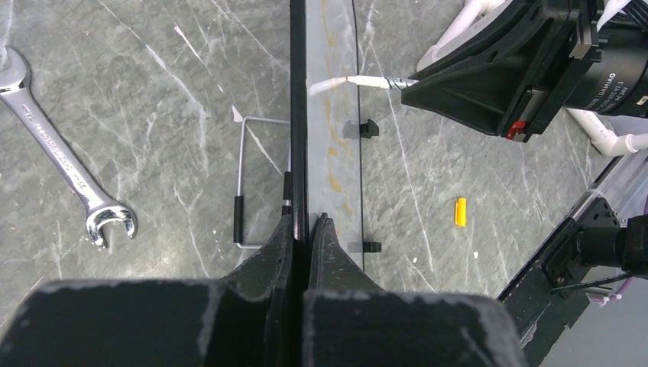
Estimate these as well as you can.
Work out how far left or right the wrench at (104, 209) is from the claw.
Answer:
It's 21.4 centimetres to the left.
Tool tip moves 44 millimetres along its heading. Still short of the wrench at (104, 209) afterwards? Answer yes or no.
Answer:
Yes.
